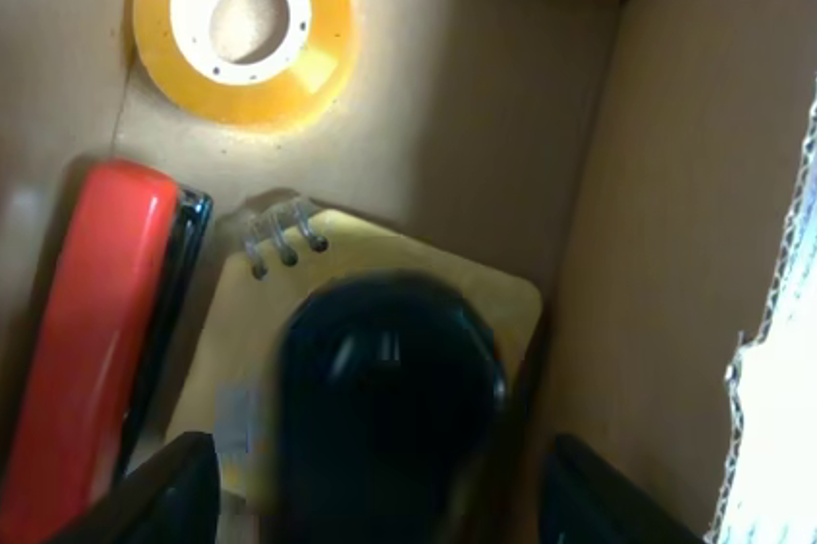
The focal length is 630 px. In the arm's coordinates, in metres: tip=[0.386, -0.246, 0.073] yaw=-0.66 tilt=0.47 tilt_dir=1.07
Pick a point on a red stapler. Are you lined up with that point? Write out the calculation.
Red stapler: pixel (93, 351)
Going straight down, the gripper lands at: (382, 413)
Error right in the picture ≈ -0.067 m
Error up in the picture ≈ 0.009 m
Picture right, in the arm's axes = (cos(yaw), sin(yaw)) = (cos(-0.66), sin(-0.66)) = (0.790, -0.613)
Picture up, in the arm's axes = (-sin(yaw), cos(yaw)) = (0.613, 0.790)
Move = error right · picture right + error up · picture up = -0.067 · (0.790, -0.613) + 0.009 · (0.613, 0.790) = (-0.047, 0.048) m
New position = tip + move = (0.386, -0.246) + (-0.047, 0.048) = (0.339, -0.198) m
Distance to move = √((-0.047)² + 0.048²) = 0.067 m
Lined up (within 0.02 m)? 0.067 ≥ 0.02, so no
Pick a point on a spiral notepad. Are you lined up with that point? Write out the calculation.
Spiral notepad: pixel (258, 310)
Going straight down, the gripper lands at: (382, 413)
Error right in the picture ≈ -0.034 m
Error up in the picture ≈ 0.016 m
Picture right, in the arm's axes = (cos(yaw), sin(yaw)) = (cos(-0.66), sin(-0.66)) = (0.790, -0.613)
Picture up, in the arm's axes = (-sin(yaw), cos(yaw)) = (0.613, 0.790)
Move = error right · picture right + error up · picture up = -0.034 · (0.790, -0.613) + 0.016 · (0.613, 0.790) = (-0.017, 0.033) m
New position = tip + move = (0.386, -0.246) + (-0.017, 0.033) = (0.369, -0.213) m
Distance to move = √((-0.017)² + 0.033²) = 0.037 m
Lined up (within 0.02 m)? 0.037 ≥ 0.02, so no
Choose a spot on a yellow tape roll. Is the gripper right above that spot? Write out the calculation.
Yellow tape roll: pixel (244, 16)
Going straight down, the gripper lands at: (382, 413)
Error right in the picture ≈ -0.040 m
Error up in the picture ≈ 0.093 m
Picture right, in the arm's axes = (cos(yaw), sin(yaw)) = (cos(-0.66), sin(-0.66)) = (0.790, -0.613)
Picture up, in the arm's axes = (-sin(yaw), cos(yaw)) = (0.613, 0.790)
Move = error right · picture right + error up · picture up = -0.040 · (0.790, -0.613) + 0.093 · (0.613, 0.790) = (0.025, 0.098) m
New position = tip + move = (0.386, -0.246) + (0.025, 0.098) = (0.411, -0.148) m
Distance to move = √(0.025² + 0.098²) = 0.101 m
Lined up (within 0.02 m)? 0.101 ≥ 0.02, so no
